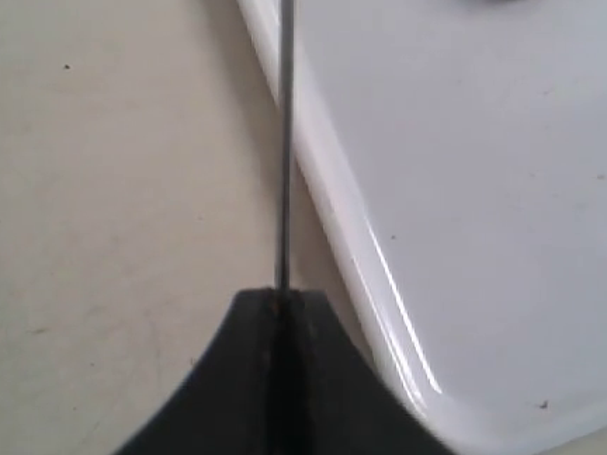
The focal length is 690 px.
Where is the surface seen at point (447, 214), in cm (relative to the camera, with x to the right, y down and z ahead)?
(5.3, -0.5, 25.7)

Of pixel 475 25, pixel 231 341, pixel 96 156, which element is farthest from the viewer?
pixel 475 25

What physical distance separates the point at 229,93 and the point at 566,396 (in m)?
0.160

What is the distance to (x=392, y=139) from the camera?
26.3 centimetres

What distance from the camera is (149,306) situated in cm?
24.4

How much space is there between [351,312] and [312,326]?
0.479 ft

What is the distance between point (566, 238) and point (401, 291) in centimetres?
6.4

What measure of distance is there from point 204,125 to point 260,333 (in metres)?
0.174

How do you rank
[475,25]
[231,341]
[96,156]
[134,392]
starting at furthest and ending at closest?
[475,25] > [96,156] > [134,392] > [231,341]

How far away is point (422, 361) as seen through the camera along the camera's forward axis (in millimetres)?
241

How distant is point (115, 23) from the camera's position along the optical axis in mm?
272

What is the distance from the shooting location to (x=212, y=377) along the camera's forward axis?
88 millimetres

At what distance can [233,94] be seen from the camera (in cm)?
26.6

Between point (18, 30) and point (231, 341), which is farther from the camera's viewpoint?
point (18, 30)

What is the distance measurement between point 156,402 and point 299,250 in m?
0.070

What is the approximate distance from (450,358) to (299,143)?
0.300 feet

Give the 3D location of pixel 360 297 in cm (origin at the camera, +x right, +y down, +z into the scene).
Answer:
(1.9, 2.3, 24.0)

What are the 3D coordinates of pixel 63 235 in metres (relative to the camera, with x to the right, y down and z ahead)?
(-0.086, 0.003, 0.249)

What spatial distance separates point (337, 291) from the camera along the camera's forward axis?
0.248 meters

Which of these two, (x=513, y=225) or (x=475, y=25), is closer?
(x=513, y=225)

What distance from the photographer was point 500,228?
0.841 ft

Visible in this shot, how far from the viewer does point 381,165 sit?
0.854 feet

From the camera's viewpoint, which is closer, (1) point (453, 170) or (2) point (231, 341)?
(2) point (231, 341)
